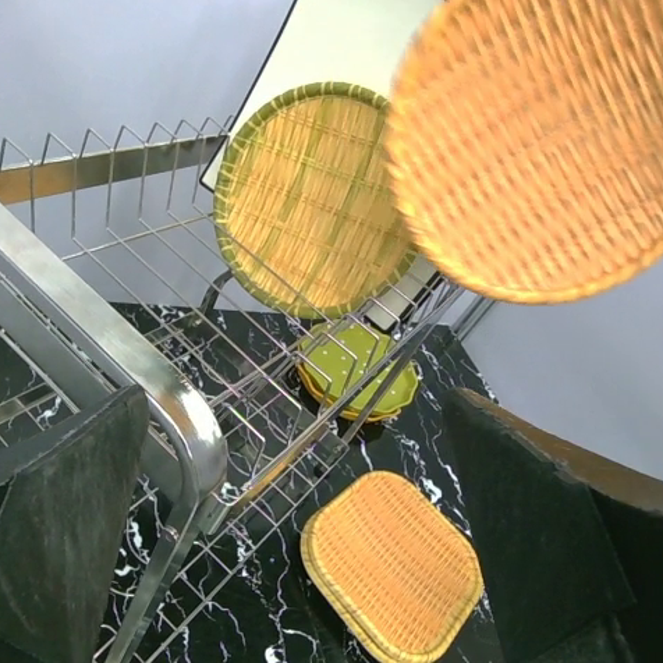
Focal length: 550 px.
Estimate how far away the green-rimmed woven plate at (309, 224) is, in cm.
42.5
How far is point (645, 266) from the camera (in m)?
0.294
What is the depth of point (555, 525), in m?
0.087
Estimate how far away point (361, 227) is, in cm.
41.1
